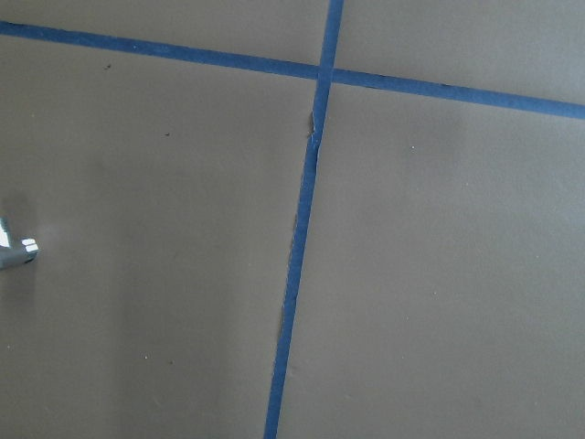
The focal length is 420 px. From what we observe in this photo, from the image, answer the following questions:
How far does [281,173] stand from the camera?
31.9cm

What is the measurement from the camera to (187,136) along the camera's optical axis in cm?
31.7

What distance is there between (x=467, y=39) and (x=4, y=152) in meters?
0.356

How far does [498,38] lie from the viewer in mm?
307

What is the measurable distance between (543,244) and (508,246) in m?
0.027

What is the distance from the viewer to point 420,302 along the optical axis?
1.077 feet

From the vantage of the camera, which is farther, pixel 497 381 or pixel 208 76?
pixel 497 381

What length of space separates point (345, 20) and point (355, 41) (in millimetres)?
17

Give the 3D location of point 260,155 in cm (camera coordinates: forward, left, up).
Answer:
(31.8, 2.5, 4.7)

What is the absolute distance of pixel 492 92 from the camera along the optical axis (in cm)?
31.1

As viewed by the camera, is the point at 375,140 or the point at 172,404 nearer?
the point at 375,140

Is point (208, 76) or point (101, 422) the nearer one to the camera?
point (208, 76)

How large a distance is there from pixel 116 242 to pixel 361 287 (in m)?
0.193

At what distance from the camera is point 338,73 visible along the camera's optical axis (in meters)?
0.311

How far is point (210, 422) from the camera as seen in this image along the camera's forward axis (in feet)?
1.118

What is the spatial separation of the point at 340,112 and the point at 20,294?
0.940 feet

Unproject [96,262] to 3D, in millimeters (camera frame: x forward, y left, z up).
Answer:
(328, 153, -35)

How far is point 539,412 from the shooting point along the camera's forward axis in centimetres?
33.6

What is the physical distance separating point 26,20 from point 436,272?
36.0 cm

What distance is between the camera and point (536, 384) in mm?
334

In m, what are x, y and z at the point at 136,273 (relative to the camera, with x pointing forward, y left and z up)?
(0.329, 0.122, -0.043)
